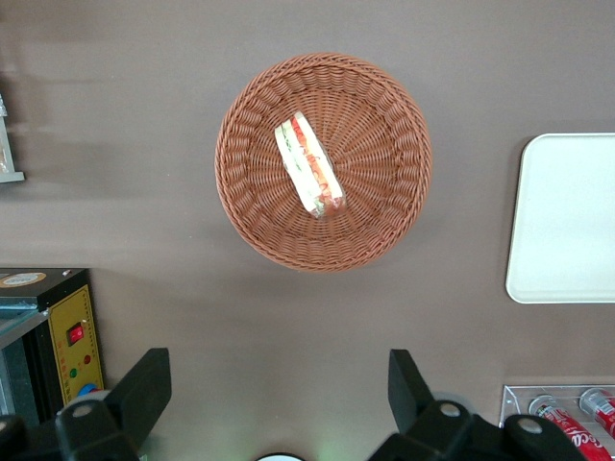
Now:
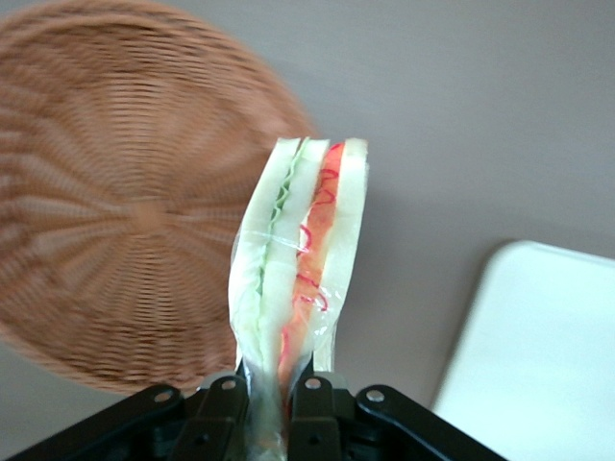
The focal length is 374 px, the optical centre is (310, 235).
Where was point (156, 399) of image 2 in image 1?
on the gripper
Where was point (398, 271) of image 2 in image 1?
[469, 171]
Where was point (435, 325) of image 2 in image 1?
[499, 200]
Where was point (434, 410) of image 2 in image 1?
[511, 257]
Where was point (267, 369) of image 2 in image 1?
moved
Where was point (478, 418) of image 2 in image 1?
[541, 257]
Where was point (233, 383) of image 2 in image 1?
on the gripper
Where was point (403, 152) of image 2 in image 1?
[457, 98]
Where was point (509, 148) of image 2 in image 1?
[520, 81]
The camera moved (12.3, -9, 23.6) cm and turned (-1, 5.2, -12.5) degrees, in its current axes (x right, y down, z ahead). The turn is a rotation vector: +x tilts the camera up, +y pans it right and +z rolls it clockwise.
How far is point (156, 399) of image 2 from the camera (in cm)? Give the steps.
Same point in image 1: it moves with the camera, so can't triangulate
Depth by eye ≈ 10.6 cm
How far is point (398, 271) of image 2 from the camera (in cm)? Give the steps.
Same point in image 1: (469, 171)
Lens distortion: small
With the camera's turn undone = (469, 171) rotated by (1, -5.2, 12.5) degrees = (441, 198)
Disparity in y = 198 − 271 = -73 px
Pixels from centre = 198 − 235 = -37 px
Depth = (focal length × move down − pixels from centre × move ahead) / disparity = (374 × (-9) − (-37) × 23.6) / (-73) = (-3366 − (-873.2)) / (-73) = -2492.8 / (-73) = 34.1 cm
